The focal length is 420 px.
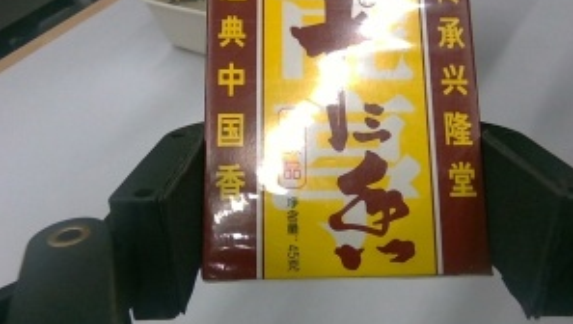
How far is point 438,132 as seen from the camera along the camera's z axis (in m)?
0.08

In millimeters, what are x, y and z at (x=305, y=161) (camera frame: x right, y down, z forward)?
(4, 0, 78)

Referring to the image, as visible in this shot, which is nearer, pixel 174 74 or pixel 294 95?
pixel 294 95

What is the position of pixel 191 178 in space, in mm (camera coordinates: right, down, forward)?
(-16, 3, 74)

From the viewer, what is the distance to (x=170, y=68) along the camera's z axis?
1.183ft

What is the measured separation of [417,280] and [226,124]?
0.484 ft

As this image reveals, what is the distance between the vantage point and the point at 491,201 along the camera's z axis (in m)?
0.08

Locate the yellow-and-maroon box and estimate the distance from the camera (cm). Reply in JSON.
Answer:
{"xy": [342, 105], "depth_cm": 8.0}

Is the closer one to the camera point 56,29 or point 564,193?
point 564,193

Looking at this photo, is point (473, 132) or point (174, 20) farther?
point (174, 20)

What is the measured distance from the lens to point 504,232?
0.07m

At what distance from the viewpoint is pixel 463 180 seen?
0.254 feet

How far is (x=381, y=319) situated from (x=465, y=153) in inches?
5.04

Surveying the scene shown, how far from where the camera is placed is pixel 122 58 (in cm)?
38.8

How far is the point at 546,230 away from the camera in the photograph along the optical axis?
6.1 cm

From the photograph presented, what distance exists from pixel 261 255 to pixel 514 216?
4.5 centimetres

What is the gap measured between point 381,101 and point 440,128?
13 mm

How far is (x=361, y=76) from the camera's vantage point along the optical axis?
0.267 feet
